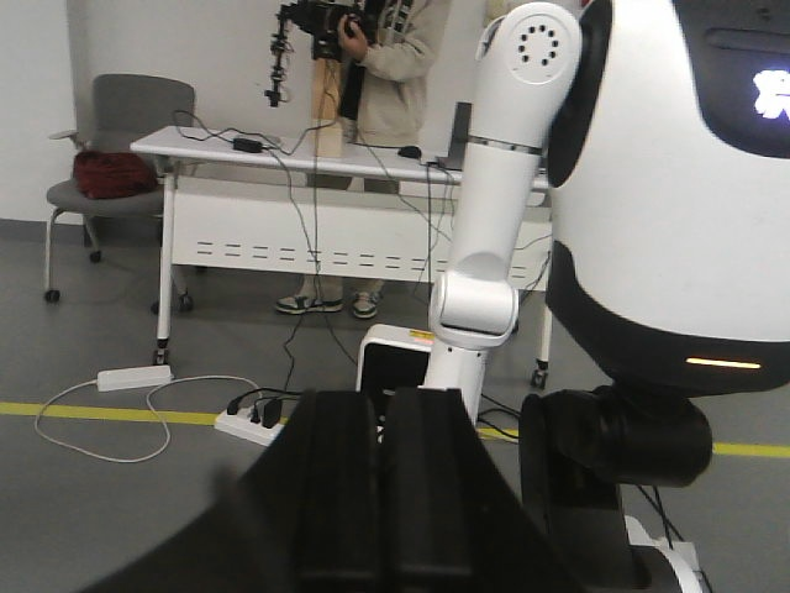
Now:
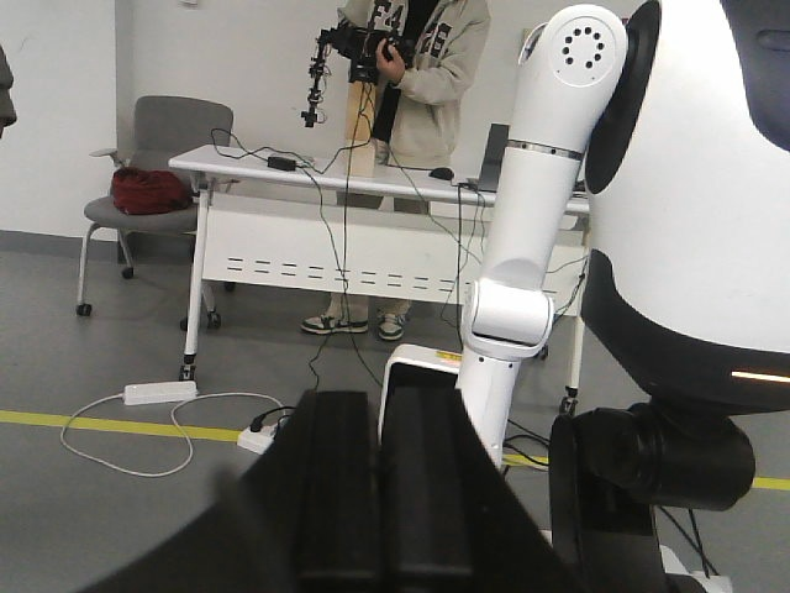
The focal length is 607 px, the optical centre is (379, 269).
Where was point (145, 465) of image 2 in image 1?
[121, 452]
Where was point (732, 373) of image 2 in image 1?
[687, 360]
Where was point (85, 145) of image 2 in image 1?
[43, 127]
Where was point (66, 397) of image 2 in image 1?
[37, 386]
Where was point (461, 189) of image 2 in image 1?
[429, 169]
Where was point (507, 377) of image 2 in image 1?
[476, 365]
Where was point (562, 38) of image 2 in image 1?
[518, 36]
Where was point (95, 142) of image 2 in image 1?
[54, 124]
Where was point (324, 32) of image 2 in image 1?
[284, 8]
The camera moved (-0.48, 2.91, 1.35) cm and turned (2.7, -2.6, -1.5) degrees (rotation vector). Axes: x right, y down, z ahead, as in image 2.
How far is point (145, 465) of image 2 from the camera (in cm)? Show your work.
In image 1: (121, 452)
Lens distortion: small
Corrected for the turn = (121, 452) rotated by (-2.7, 2.6, 1.5) degrees = (144, 474)
Disparity in y = 474 - 465 = 9 px, too small to triangulate
Depth by eye ≈ 173.8 cm
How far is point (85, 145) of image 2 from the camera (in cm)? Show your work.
In image 1: (43, 127)
Lens distortion: small
Corrected for the turn = (43, 127) rotated by (-2.7, 2.6, 1.5) degrees = (85, 152)
Disparity in y = 152 - 145 = 7 px, too small to triangulate
Depth by eye ≈ 320.8 cm
